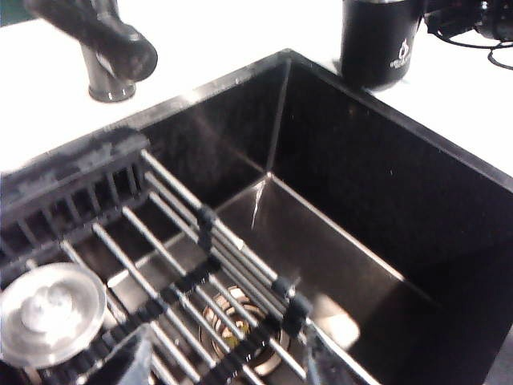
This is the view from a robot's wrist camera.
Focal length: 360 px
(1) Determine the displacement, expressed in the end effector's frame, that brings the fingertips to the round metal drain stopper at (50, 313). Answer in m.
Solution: 0.16 m to the left, 0.14 m down and 0.14 m forward
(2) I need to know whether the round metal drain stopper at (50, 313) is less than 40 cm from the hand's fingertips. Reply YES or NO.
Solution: YES
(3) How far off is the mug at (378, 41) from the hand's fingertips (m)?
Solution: 0.40 m
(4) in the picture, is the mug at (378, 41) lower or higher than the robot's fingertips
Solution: higher
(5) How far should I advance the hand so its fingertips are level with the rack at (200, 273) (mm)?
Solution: 199 mm
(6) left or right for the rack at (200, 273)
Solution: left
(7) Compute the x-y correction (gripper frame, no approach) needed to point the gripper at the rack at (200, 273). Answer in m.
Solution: 0.05 m to the left and 0.15 m down
